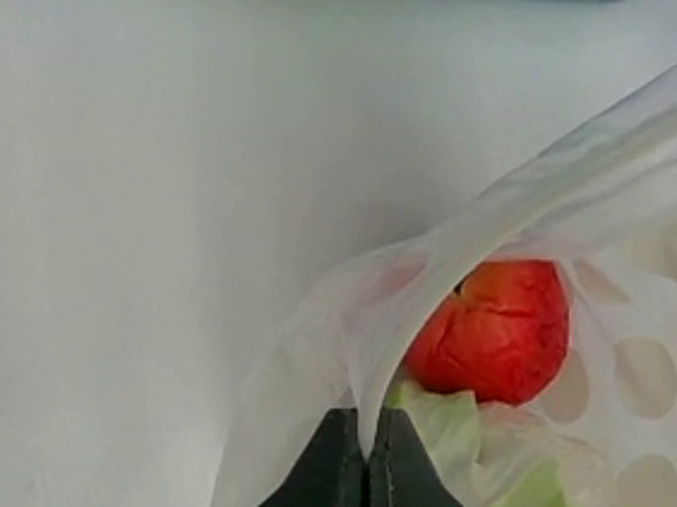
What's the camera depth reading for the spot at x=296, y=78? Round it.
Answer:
roughly 38 centimetres
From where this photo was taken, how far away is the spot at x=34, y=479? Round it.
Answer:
roughly 30 centimetres
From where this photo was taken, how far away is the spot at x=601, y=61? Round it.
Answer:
roughly 45 centimetres
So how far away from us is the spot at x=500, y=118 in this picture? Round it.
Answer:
roughly 42 centimetres
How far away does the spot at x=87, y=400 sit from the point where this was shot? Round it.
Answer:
roughly 31 centimetres
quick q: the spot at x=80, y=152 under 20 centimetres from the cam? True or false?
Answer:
false
